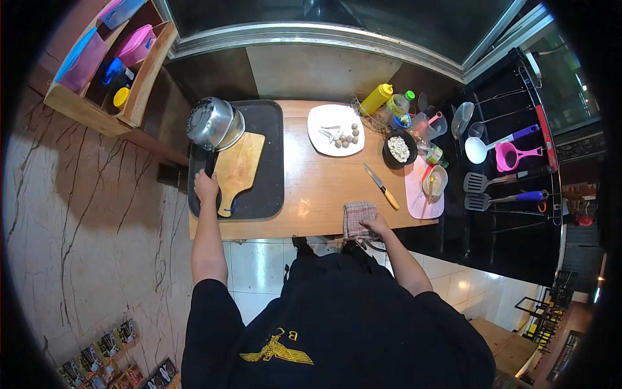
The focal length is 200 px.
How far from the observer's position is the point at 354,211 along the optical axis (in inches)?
27.31

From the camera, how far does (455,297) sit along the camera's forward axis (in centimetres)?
141.9

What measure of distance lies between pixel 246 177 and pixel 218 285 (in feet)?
1.345

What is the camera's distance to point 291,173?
697mm

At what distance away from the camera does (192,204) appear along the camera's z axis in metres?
0.630

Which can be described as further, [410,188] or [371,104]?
[410,188]

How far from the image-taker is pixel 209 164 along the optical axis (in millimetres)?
598

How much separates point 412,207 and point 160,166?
42.61 inches

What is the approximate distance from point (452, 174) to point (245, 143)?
33.29 inches

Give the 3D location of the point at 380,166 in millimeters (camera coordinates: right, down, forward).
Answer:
(288, -149, 750)

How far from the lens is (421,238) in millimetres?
911

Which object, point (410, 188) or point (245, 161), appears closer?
point (245, 161)

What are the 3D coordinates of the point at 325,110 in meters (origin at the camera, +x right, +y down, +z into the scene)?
(0.069, -0.368, 0.722)

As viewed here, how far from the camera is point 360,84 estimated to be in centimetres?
65.5

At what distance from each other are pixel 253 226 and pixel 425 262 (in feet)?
4.879

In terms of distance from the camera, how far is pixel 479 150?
47.6 cm

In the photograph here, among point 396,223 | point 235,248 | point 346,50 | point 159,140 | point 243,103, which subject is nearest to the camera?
point 346,50

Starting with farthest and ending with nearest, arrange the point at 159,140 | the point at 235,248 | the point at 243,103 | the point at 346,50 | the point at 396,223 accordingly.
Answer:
the point at 235,248
the point at 396,223
the point at 243,103
the point at 159,140
the point at 346,50

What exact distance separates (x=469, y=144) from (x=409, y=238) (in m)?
0.685

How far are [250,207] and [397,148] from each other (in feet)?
2.002

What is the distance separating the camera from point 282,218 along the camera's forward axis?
68.1 centimetres

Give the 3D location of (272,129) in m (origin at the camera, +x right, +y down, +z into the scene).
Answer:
(-0.130, -0.275, 0.689)

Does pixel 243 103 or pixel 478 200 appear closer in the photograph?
pixel 478 200
